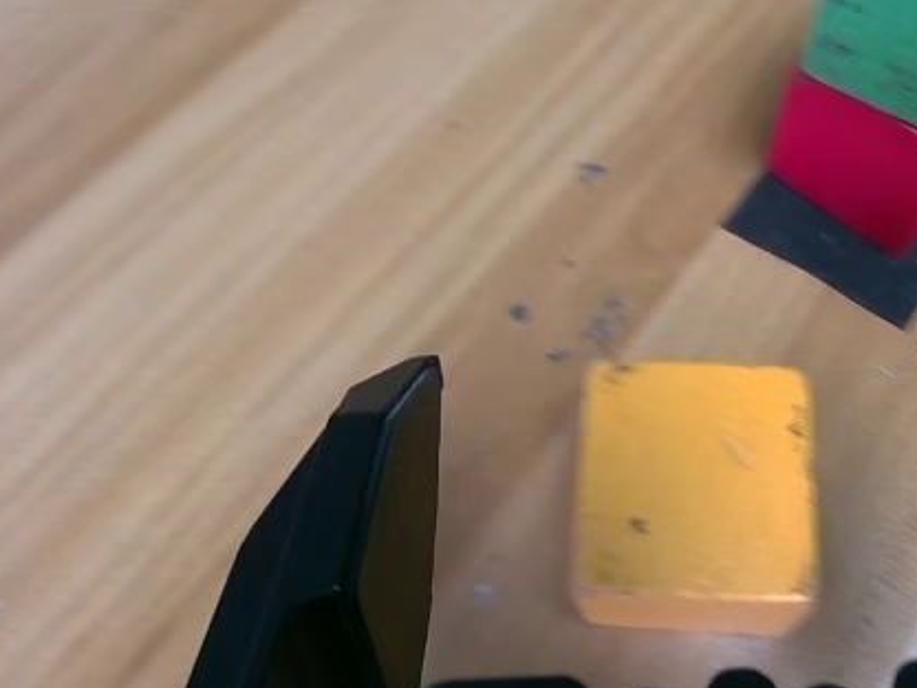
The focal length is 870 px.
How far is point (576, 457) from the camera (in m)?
0.182
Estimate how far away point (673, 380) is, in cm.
14.8
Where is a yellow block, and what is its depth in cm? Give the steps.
Pixel: (695, 501)
Edge pixels: (690, 630), (706, 363)
Size in pixels = sqrt((706 - 690)^2 + (630 - 363)^2) = 267 px
Real size: about 4.6 cm
Distance from the camera = focal length * real size / size in pixels = 870 * 4.6 / 267 = 15.0 cm
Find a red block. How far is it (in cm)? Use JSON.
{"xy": [880, 175], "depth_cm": 18.3}
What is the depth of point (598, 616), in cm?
15.3
